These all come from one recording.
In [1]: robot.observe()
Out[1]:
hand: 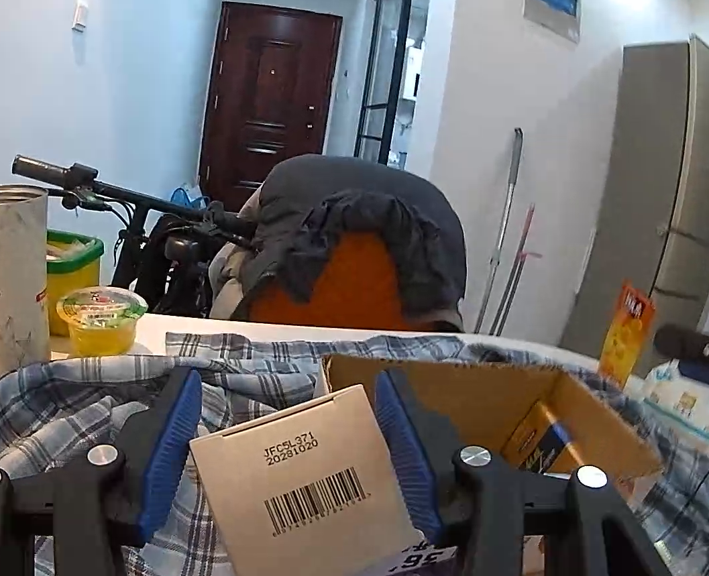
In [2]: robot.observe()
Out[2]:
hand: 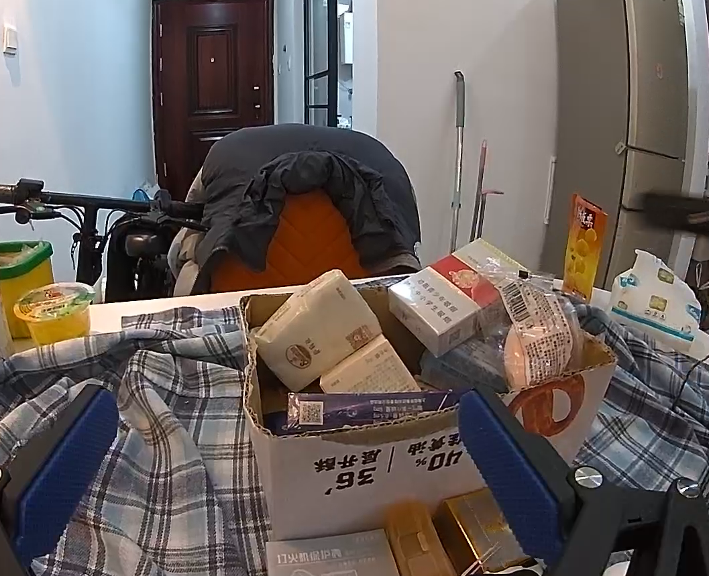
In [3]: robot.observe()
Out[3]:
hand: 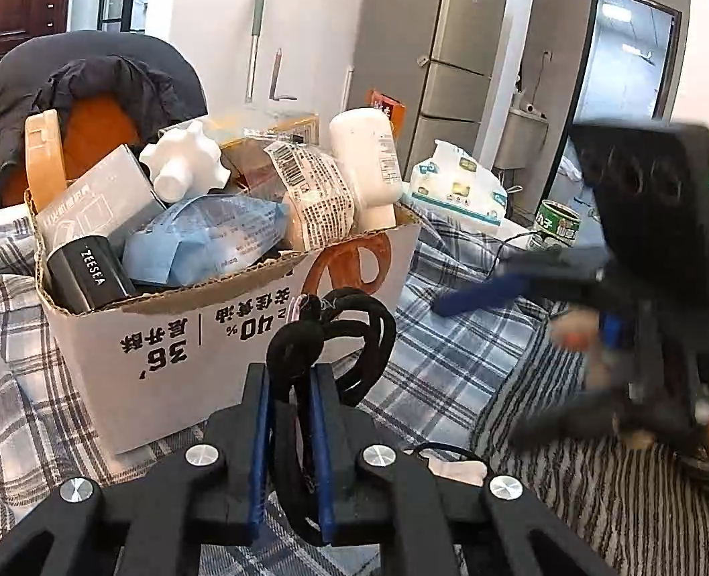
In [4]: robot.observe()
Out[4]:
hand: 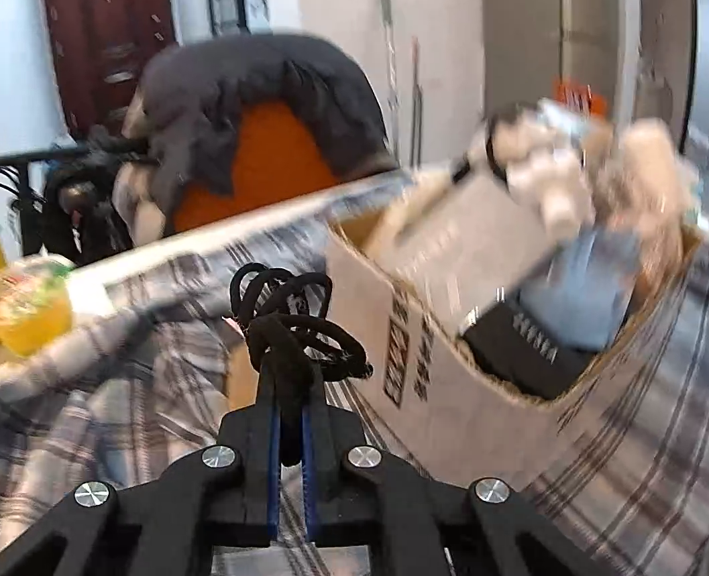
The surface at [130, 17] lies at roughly 272cm from the camera.
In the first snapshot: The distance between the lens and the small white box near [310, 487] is 9cm.
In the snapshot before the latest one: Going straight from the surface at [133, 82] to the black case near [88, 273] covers 62cm.
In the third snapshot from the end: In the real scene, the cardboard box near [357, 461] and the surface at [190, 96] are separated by 411cm, point to point.
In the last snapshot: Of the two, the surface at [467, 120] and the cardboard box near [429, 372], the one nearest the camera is the cardboard box near [429, 372].
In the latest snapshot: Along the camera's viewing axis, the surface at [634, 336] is 15cm out.
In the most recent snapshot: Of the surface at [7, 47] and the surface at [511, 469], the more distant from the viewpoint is the surface at [7, 47].
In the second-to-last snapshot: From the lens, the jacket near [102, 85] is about 53cm away.
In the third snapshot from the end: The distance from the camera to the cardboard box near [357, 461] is 17cm.
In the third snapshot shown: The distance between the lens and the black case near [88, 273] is 13cm.
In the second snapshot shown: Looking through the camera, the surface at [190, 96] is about 345cm away.
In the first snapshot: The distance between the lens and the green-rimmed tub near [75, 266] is 34cm.
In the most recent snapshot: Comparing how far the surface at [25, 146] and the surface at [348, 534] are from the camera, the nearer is the surface at [348, 534].
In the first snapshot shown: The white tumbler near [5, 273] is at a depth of 22cm.
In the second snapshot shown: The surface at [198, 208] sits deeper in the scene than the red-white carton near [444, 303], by 48cm.
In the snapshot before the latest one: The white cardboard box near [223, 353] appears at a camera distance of 19cm.
